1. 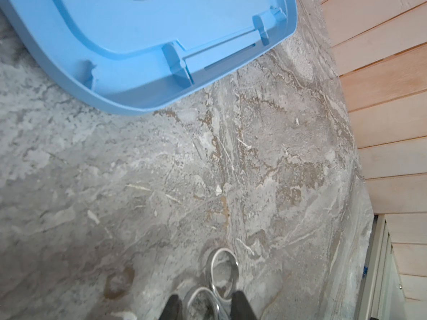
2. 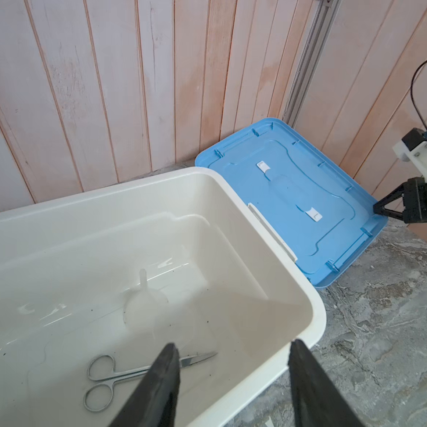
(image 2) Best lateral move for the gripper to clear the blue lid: left.
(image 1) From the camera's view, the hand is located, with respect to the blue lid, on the right.
